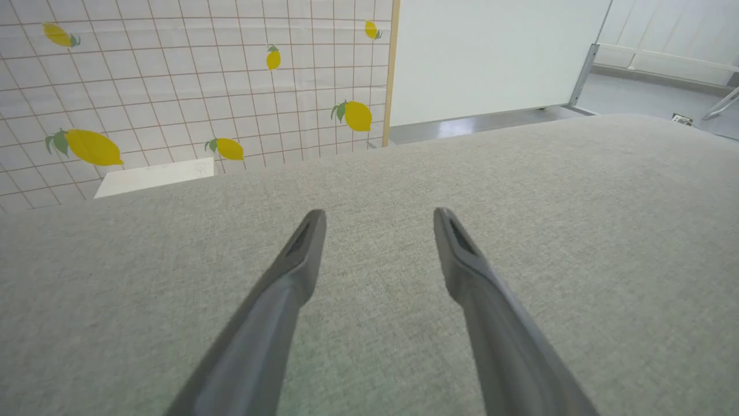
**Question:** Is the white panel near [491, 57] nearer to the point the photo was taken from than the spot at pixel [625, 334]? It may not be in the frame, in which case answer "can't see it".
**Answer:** No

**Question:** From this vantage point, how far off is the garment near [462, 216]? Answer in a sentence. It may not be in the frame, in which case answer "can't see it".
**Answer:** can't see it

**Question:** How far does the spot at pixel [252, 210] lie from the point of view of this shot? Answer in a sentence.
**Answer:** The range from the camera to the spot at pixel [252, 210] is 19.1 centimeters.

